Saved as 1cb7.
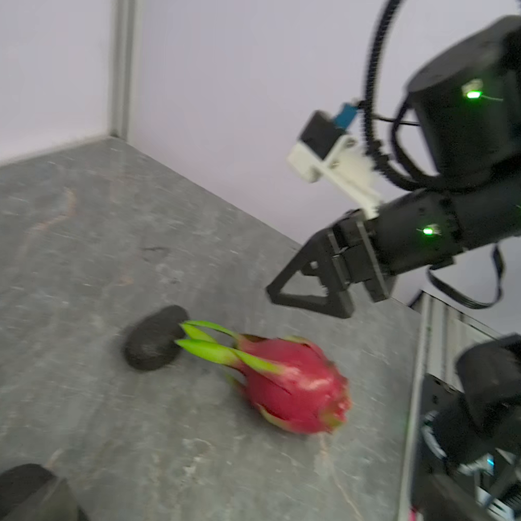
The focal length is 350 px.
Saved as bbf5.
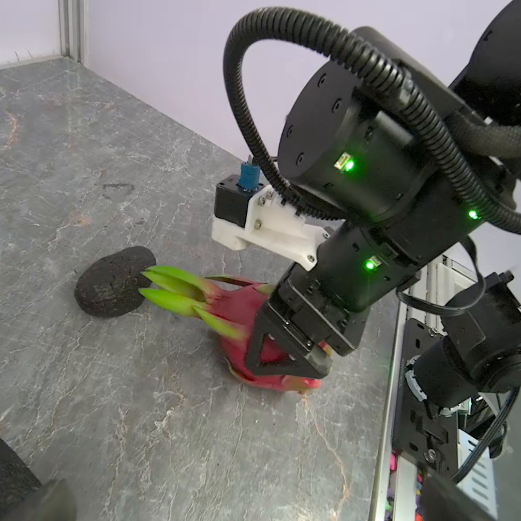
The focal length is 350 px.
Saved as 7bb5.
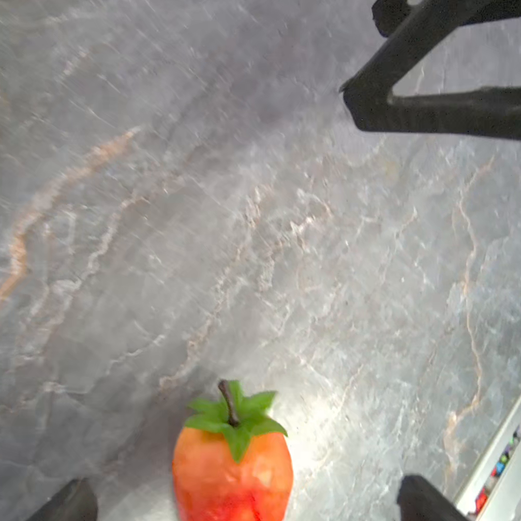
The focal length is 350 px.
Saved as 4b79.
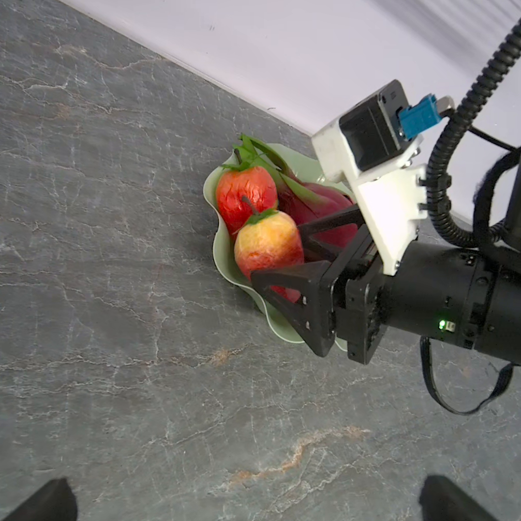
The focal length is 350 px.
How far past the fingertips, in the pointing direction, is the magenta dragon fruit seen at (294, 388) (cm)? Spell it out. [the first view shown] twenty centimetres
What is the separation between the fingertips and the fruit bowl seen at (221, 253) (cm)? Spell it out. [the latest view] twenty-three centimetres
